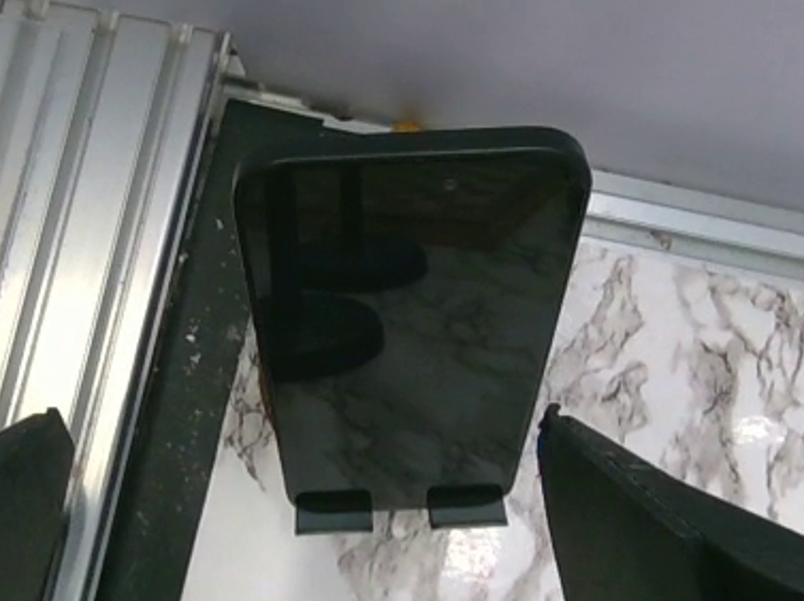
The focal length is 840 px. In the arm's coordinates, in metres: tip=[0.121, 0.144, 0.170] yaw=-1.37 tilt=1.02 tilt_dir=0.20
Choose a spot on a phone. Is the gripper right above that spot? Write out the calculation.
Phone: at (406, 327)
Spot straight below the gripper: (314, 445)
Offset right in the picture ≈ 0.023 m
Offset up in the picture ≈ 0.026 m
Picture right, in the arm's axes = (cos(yaw), sin(yaw)) = (cos(-1.37), sin(-1.37)) = (0.199, -0.980)
Picture up, in the arm's axes = (-sin(yaw), cos(yaw)) = (0.980, 0.199)
Move = offset right * picture right + offset up * picture up = 0.023 * (0.199, -0.980) + 0.026 * (0.980, 0.199) = (0.030, -0.017) m
Target = tip + move = (0.121, 0.144) + (0.030, -0.017) = (0.151, 0.127) m
Distance to move = sqrt(0.030^2 + (-0.017)^2) = 0.034 m
Lined up (within 0.02 m)? 0.034 >= 0.02, so no
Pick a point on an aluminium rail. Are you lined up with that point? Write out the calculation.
Aluminium rail: at (56, 239)
Spot straight below the gripper: (314, 445)
Offset right in the picture ≈ -0.101 m
Offset up in the picture ≈ 0.080 m
Picture right, in the arm's axes = (cos(yaw), sin(yaw)) = (cos(-1.37), sin(-1.37)) = (0.199, -0.980)
Picture up, in the arm's axes = (-sin(yaw), cos(yaw)) = (0.980, 0.199)
Move = offset right * picture right + offset up * picture up = -0.101 * (0.199, -0.980) + 0.080 * (0.980, 0.199) = (0.058, 0.115) m
Target = tip + move = (0.121, 0.144) + (0.058, 0.115) = (0.179, 0.259) m
Distance to move = sqrt(0.058^2 + 0.115^2) = 0.129 m
Lined up (within 0.02 m)? 0.129 >= 0.02, so no
